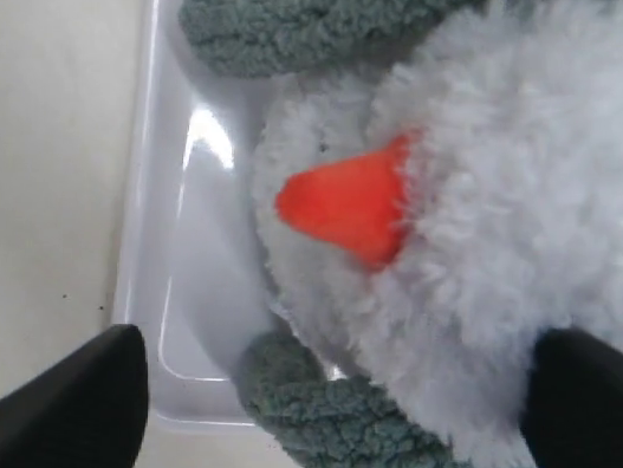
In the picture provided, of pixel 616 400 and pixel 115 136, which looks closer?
pixel 616 400

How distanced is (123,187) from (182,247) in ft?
0.108

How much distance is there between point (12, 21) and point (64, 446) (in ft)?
0.580

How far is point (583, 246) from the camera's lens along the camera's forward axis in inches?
4.22

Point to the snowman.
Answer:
(523, 235)

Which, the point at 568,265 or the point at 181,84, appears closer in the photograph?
the point at 568,265

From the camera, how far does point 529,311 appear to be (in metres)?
0.110

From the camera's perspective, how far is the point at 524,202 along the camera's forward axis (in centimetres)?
10.9

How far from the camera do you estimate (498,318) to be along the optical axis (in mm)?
111

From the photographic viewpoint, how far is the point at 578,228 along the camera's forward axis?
4.22 inches

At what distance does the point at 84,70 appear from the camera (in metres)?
0.217

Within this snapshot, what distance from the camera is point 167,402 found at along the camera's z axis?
24.2 cm

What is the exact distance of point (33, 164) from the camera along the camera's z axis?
0.216 metres

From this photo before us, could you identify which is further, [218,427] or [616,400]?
[218,427]

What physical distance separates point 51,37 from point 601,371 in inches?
8.14

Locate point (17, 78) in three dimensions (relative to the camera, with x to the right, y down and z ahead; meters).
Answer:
(-0.106, -0.056, 0.211)

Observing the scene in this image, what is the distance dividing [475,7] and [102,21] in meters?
0.149

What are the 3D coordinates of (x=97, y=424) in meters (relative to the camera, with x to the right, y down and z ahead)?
(-0.035, 0.032, 0.097)
